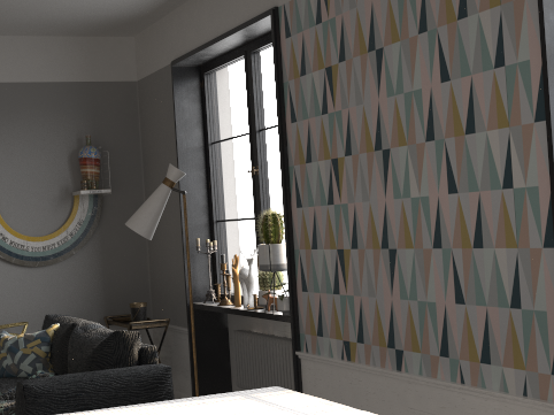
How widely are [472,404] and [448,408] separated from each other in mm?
190

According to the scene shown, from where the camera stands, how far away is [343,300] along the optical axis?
550cm

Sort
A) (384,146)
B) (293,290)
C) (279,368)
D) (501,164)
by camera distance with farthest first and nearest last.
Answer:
(279,368) > (293,290) > (384,146) > (501,164)

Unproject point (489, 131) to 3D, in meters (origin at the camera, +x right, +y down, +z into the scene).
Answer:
(0.87, -0.31, 4.30)

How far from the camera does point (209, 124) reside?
7661 millimetres

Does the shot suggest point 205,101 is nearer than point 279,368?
No

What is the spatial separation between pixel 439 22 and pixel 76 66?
4.43 m

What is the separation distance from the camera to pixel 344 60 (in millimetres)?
5352

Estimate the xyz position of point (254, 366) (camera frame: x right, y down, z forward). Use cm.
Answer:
(-16, 110, 706)

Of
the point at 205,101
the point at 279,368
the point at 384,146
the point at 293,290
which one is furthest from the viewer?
the point at 205,101

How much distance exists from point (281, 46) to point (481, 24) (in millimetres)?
1899

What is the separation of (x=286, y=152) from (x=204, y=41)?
4.92 feet

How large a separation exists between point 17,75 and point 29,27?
477mm

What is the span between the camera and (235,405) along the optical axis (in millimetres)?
3247

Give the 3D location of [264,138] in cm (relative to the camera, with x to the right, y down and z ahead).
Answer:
(-8, -47, 689)

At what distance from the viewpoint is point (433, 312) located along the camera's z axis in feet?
15.5

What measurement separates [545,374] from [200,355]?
12.9 feet

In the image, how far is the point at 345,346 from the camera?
5.50 metres

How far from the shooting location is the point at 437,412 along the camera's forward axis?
4.74m

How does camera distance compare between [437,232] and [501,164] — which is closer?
[501,164]

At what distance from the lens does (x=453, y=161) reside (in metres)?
4.53

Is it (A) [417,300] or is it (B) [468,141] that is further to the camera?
(A) [417,300]

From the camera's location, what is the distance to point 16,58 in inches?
318
